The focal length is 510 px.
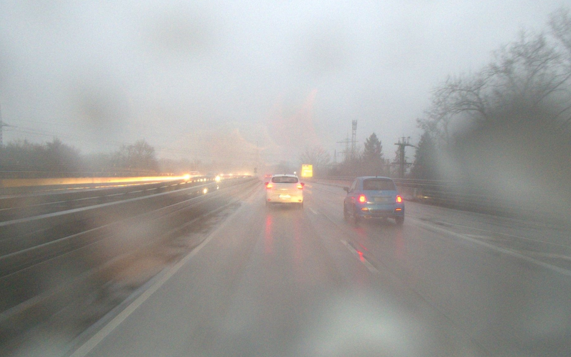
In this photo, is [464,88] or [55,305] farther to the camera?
[464,88]

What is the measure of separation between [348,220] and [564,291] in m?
8.73

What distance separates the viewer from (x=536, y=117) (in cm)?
3491

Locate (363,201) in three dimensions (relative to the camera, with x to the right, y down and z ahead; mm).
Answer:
(2371, 668, 15392)

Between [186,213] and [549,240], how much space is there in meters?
10.6

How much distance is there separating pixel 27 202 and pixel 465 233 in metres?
10.8

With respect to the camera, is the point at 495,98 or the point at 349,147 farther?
the point at 495,98

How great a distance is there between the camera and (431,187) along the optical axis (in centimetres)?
1540

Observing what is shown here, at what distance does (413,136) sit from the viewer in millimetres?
15510

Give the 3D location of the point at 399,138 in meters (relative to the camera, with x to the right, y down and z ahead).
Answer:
(3.45, -1.15, 15.37)

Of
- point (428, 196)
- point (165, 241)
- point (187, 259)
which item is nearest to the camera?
point (187, 259)

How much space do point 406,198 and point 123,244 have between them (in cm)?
896

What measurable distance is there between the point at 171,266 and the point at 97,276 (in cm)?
152

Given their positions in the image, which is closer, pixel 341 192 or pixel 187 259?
pixel 187 259

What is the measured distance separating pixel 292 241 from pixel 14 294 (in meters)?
16.6

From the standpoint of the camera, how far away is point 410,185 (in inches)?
607

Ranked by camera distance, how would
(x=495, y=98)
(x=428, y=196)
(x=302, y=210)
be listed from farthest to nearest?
(x=495, y=98), (x=302, y=210), (x=428, y=196)

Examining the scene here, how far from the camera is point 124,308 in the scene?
6.09 m

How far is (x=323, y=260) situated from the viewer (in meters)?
9.27

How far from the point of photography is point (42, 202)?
8.80m

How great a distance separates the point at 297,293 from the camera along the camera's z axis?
6.75 m

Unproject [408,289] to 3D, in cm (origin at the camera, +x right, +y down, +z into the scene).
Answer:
(168, 144, 693)

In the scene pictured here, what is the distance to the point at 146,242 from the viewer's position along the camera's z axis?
33.9 ft
